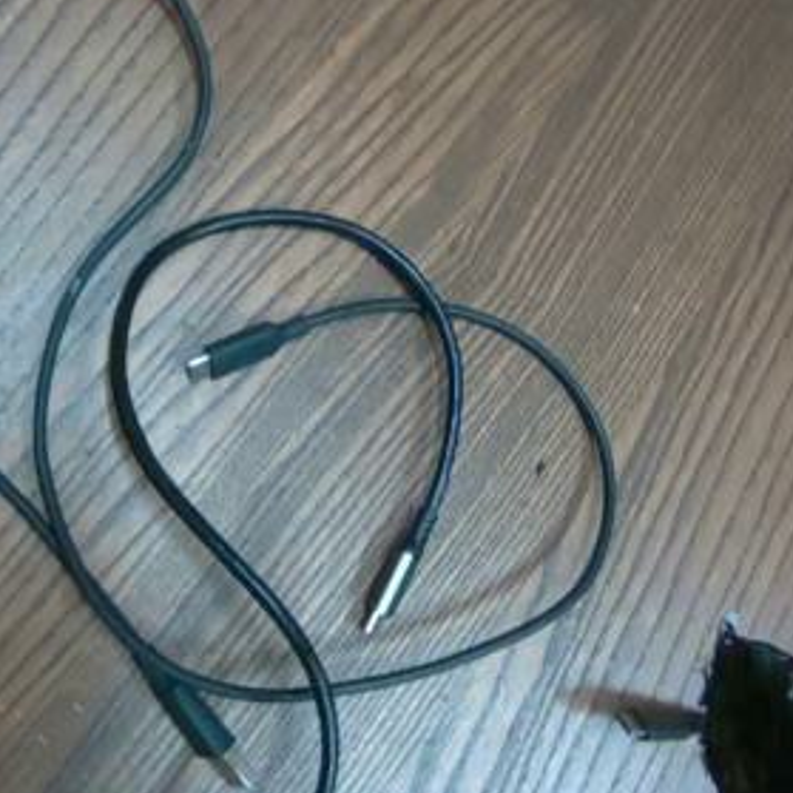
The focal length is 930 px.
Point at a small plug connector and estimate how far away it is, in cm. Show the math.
Pixel: (248, 348)
Edge pixels: (190, 372), (286, 329)
Span in the image = √((286 − 190)² + (372 − 329)²) = 105 px
Actual span ≈ 3.3 cm
Distance from the camera = focal length × actual span ÷ span in the image = 930 × 3.3 ÷ 105 = 29.2 cm
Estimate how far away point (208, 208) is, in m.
0.297
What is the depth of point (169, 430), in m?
0.285
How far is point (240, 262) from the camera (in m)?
0.297
